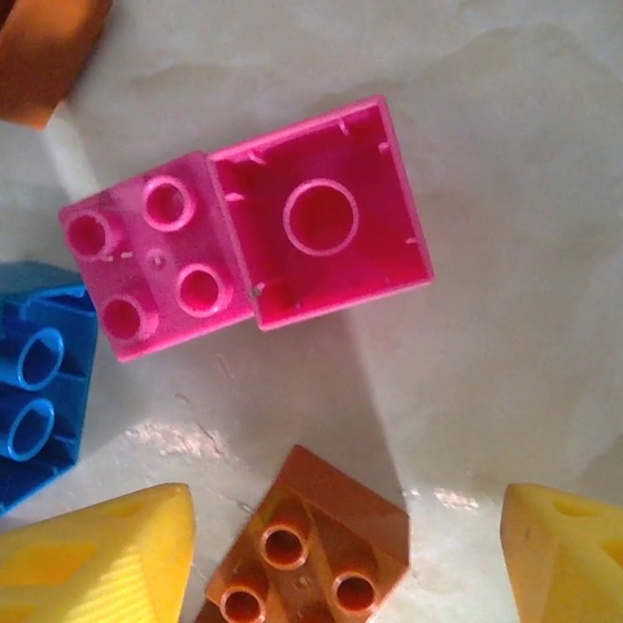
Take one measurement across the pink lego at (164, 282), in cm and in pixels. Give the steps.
True size: about 3.1 cm
Edge pixels: (129, 180), (185, 341)
Size in pixels = sqrt((185 - 129)^2 + (341 - 180)^2) = 170 px
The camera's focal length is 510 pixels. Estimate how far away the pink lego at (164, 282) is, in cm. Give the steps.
Depth = focal length * true size / size in pixels = 510 * 3.1 / 170 = 9.3 cm
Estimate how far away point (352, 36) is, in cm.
10.3
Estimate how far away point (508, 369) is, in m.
0.109
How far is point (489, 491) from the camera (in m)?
0.114
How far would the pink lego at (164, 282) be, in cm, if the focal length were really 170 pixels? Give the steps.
Depth = focal length * true size / size in pixels = 170 * 3.1 / 170 = 3.1 cm
